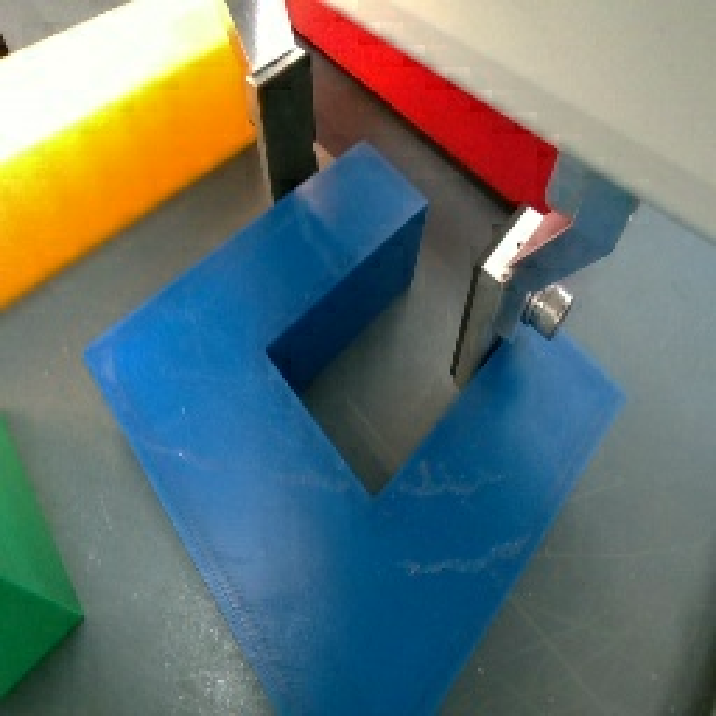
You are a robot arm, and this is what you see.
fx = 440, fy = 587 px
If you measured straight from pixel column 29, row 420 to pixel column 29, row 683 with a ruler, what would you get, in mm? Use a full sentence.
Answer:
Measured point to point, pixel column 29, row 420 and pixel column 29, row 683 are 56 millimetres apart.
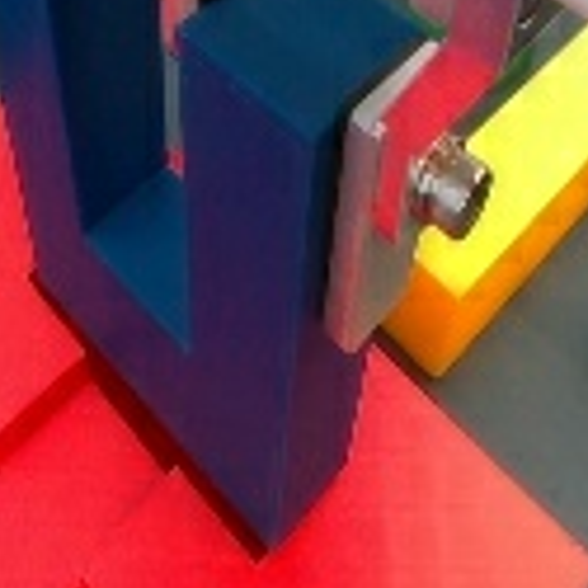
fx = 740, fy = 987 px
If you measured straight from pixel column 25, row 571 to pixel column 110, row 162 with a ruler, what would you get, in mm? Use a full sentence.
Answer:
Measured point to point, pixel column 25, row 571 and pixel column 110, row 162 are 85 millimetres apart.
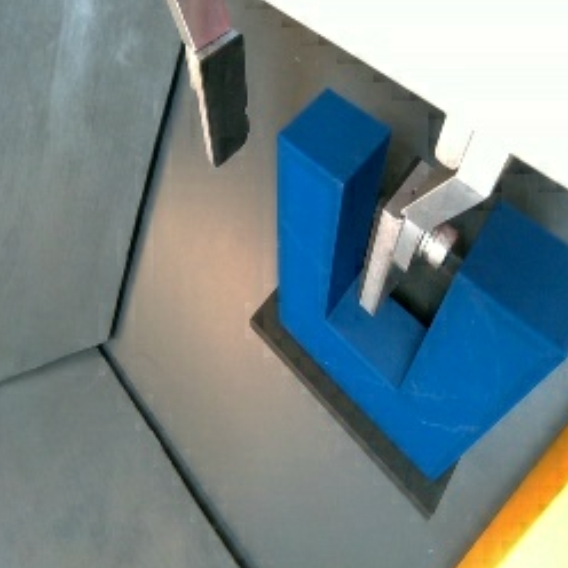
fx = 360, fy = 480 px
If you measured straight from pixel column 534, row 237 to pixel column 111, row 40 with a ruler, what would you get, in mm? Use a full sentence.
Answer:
Measured point to point, pixel column 534, row 237 and pixel column 111, row 40 are 278 millimetres apart.
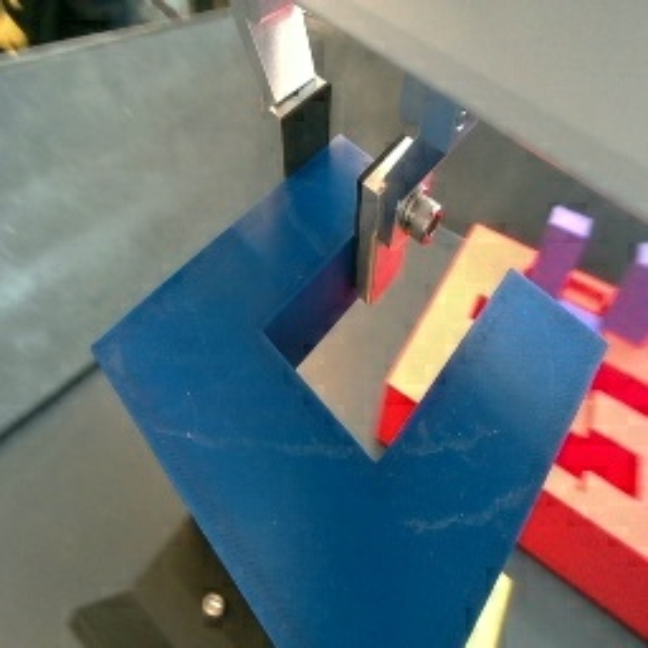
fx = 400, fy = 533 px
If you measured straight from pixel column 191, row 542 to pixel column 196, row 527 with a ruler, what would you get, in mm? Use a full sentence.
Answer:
Measured point to point, pixel column 191, row 542 and pixel column 196, row 527 are 8 millimetres apart.
